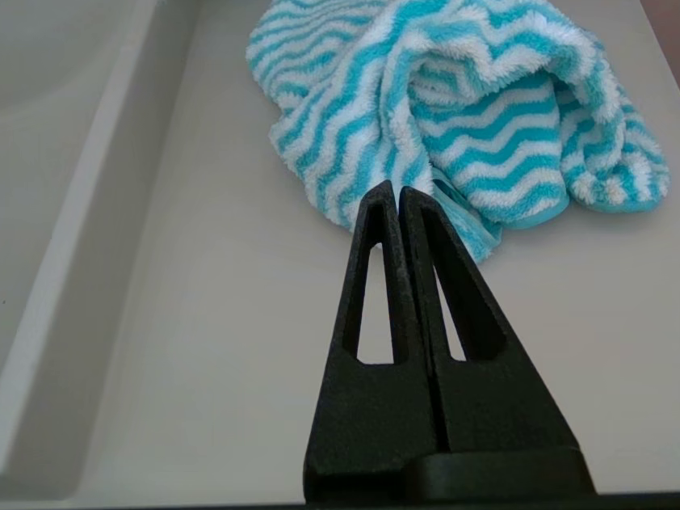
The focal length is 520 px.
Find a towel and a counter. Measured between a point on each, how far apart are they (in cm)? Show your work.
Towel: pixel (459, 91), depth ≈ 27.0 cm
Counter: pixel (232, 333), depth ≈ 28.4 cm
Gap in the image plane ≈ 17.6 cm
Depth gap = 28.4 − 27.0 = 1.4 cm
Distance = √(gap in the image plane² + depth gap²) = √(17.6² + 1.4²) = 17.7 cm
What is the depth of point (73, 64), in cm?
39.1
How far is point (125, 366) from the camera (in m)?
0.276
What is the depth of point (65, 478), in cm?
23.7
